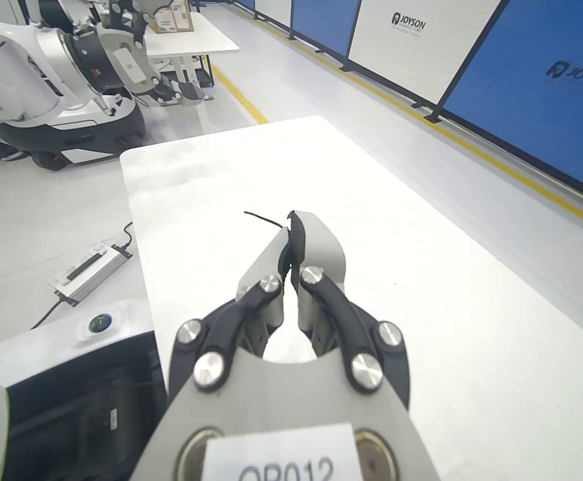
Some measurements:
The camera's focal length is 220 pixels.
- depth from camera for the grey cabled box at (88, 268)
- 88.7 cm
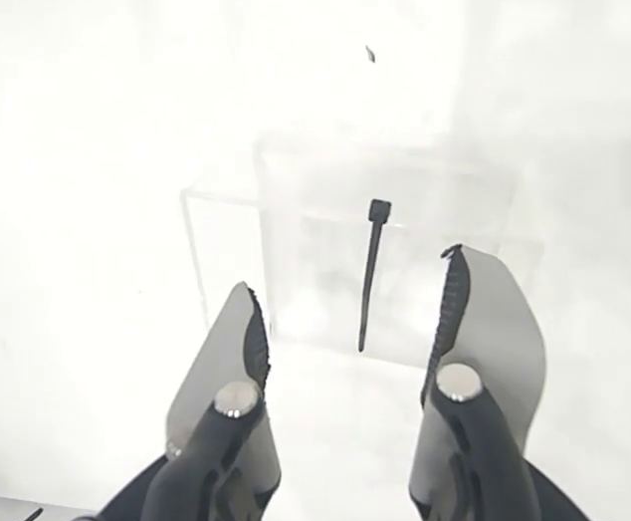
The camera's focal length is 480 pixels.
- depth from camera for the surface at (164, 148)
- 16.8 cm
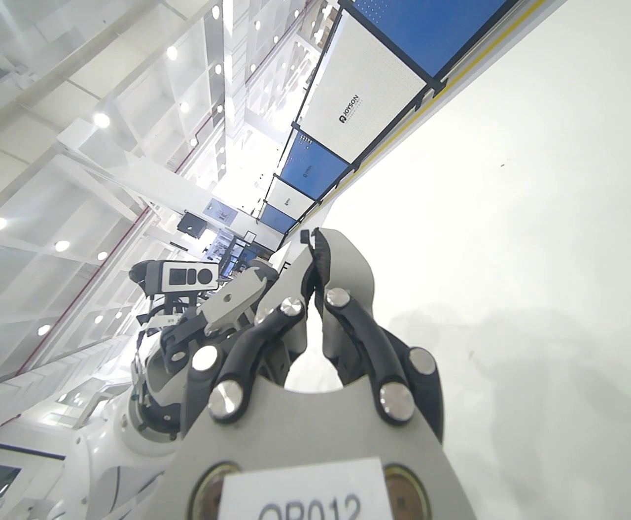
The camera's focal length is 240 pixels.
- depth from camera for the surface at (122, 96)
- 394.5 cm
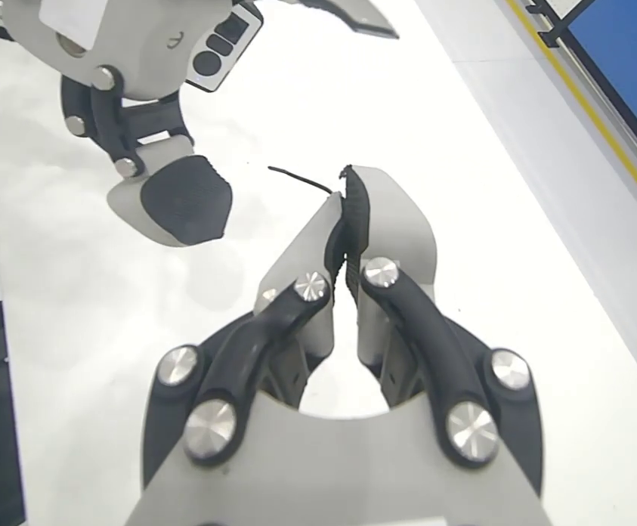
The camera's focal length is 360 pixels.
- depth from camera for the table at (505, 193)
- 43.8 cm
